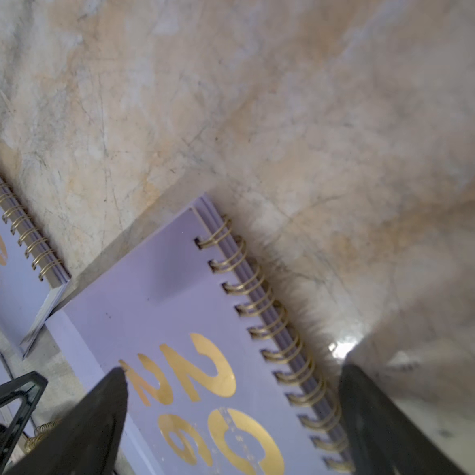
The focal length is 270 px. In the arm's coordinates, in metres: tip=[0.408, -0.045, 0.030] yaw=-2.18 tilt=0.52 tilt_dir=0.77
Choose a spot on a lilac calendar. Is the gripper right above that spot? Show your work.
Lilac calendar: at (190, 328)
Spot straight below the gripper: (245, 372)
Offset right in the image ≈ -0.025 m
Offset up in the image ≈ 0.009 m
Image right, in the arm's axes = (cos(yaw), sin(yaw)) = (cos(-2.18), sin(-2.18)) = (-0.572, -0.820)
Image up, in the arm's axes = (-sin(yaw), cos(yaw)) = (0.820, -0.572)
Move = offset right × image right + offset up × image up = -0.025 × (-0.572, -0.820) + 0.009 × (0.820, -0.572) = (0.022, 0.015) m
Goal = tip + move = (0.408, -0.045) + (0.022, 0.015) = (0.430, -0.030) m
Distance to move = √(0.022² + 0.015²) = 0.027 m
Lined up (within 0.02 m)? 0.027 ≥ 0.02, so no
